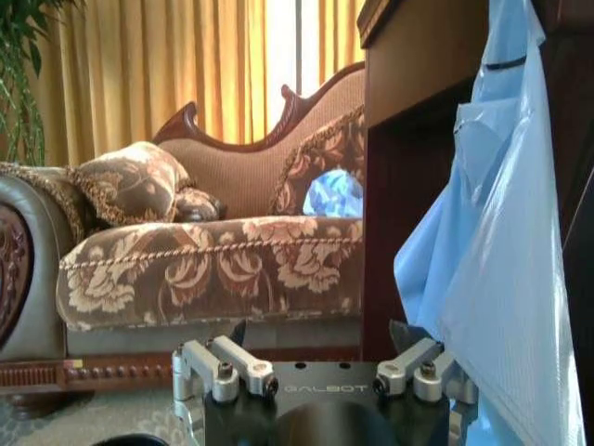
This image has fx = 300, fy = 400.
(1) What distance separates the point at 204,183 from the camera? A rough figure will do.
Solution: About 170 centimeters.
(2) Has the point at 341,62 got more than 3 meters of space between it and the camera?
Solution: Nope.
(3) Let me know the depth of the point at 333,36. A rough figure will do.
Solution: About 232 centimeters.
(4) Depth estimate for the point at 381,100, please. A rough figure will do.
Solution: About 50 centimeters.
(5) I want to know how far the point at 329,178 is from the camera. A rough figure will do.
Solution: About 135 centimeters.
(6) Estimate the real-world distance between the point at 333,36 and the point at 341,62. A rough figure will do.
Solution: About 16 centimeters.
